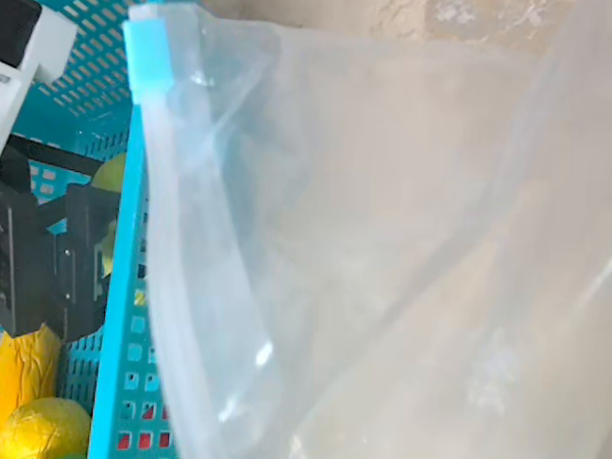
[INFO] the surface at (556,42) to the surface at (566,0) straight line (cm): 2
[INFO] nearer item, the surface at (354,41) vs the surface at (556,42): surface at (556,42)
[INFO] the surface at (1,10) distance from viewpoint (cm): 26
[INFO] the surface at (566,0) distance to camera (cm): 28
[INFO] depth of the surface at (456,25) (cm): 30
